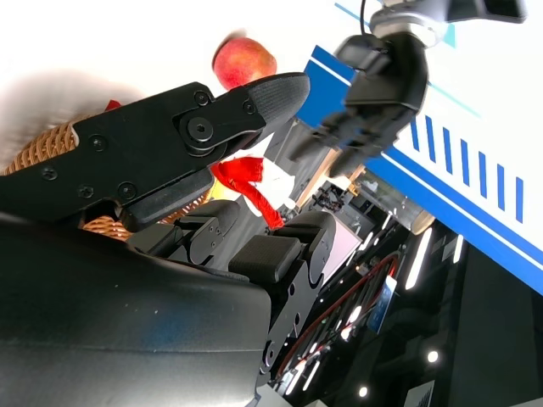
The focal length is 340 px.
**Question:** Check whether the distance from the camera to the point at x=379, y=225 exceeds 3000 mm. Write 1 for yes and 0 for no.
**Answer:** 1

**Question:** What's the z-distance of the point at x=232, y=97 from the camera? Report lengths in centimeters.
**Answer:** 8.5

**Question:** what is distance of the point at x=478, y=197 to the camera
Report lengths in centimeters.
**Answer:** 94.6

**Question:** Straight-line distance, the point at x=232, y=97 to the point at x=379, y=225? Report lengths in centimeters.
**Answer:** 518.2

